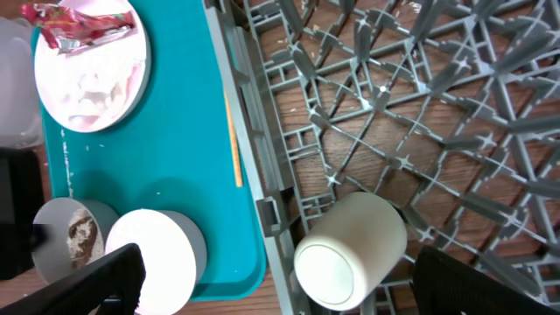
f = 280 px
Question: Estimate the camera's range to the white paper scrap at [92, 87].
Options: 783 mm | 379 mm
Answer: 379 mm

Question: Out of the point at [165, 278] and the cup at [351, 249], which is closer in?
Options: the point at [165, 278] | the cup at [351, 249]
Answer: the cup at [351, 249]

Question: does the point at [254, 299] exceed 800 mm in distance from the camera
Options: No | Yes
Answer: No

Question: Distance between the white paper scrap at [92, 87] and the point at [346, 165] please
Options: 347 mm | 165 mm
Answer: 347 mm

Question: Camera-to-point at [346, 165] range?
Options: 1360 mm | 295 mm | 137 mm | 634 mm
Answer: 295 mm

